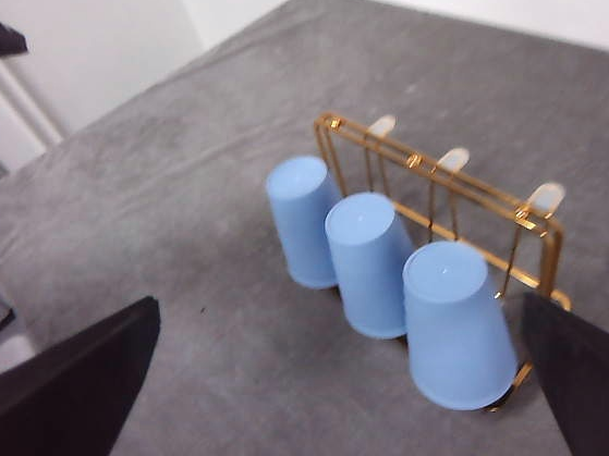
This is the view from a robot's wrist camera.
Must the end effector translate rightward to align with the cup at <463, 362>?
yep
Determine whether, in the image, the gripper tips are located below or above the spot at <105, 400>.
above
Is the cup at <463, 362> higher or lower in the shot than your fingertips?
lower
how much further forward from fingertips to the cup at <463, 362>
0.168 m
